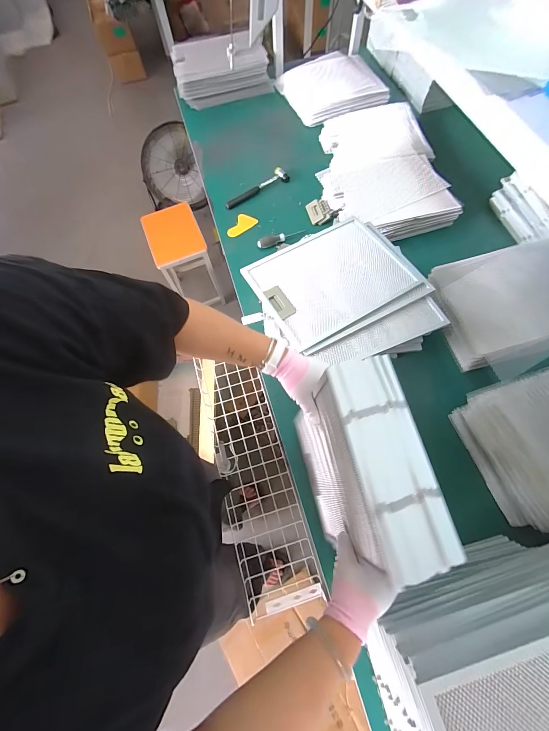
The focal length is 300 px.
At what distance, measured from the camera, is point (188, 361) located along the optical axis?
137.5cm

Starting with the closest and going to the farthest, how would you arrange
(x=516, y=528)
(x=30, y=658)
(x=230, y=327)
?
(x=30, y=658)
(x=230, y=327)
(x=516, y=528)

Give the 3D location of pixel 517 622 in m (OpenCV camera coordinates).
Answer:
(0.259, 0.274, 0.321)

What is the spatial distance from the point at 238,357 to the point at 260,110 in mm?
1252

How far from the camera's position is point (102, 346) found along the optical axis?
0.287m

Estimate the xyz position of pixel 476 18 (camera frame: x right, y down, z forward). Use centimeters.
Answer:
(35.1, -60.3, 52.4)

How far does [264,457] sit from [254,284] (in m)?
0.503

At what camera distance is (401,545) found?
1.070ft

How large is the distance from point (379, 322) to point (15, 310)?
0.613m

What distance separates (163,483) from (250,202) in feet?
3.244

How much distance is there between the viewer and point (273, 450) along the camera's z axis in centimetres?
90.2

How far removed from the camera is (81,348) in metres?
0.259

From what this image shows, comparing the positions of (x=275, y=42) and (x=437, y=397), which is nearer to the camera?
(x=437, y=397)

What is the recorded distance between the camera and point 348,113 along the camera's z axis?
1081 mm

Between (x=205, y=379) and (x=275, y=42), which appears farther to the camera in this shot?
(x=275, y=42)

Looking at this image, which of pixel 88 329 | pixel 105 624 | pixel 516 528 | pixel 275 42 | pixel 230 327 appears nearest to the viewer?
pixel 105 624

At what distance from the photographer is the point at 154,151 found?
173.4 centimetres

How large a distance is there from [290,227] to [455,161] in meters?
0.761

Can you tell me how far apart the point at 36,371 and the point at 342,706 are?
153.7 cm

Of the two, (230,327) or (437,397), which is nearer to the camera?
(230,327)

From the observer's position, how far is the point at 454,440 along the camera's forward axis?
73.5cm

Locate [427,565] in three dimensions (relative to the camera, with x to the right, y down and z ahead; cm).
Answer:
(16.1, 20.9, 31.6)

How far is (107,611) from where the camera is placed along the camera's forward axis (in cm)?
21.5
